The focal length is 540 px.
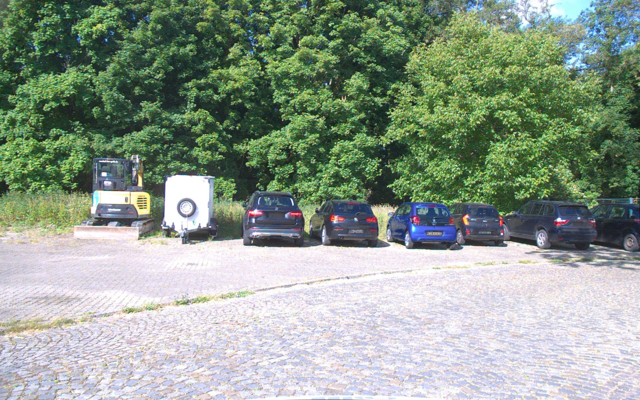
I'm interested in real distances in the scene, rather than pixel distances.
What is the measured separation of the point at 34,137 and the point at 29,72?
24.5 feet

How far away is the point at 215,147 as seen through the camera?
94.4 feet

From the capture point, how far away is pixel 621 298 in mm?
9209

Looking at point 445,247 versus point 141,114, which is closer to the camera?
point 445,247

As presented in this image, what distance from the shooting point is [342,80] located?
34694mm

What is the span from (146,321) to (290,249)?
29.1 ft

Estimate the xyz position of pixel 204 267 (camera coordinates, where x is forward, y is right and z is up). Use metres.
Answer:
(11.95, -2.68, -1.50)

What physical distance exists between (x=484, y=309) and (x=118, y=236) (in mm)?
12906

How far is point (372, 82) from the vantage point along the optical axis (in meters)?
37.1

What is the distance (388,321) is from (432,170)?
22.0 m

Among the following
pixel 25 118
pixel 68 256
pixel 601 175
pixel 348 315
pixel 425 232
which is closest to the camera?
pixel 348 315

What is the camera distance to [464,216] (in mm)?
17250

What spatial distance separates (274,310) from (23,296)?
4.13 m

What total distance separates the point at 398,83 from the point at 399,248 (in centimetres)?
1760

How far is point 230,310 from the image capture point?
24.2 feet

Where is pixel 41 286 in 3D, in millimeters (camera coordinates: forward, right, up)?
(9140, -4822, -1455)

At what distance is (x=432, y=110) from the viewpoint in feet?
92.6

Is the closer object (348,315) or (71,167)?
(348,315)

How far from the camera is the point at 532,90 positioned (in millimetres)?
28455

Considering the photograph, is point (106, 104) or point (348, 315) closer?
point (348, 315)

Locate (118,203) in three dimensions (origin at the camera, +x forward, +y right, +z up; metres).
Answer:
(18.01, -6.92, -0.21)

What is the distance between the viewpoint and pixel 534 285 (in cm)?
1028

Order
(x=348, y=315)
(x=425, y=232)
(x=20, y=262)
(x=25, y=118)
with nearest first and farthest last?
(x=348, y=315) < (x=20, y=262) < (x=425, y=232) < (x=25, y=118)
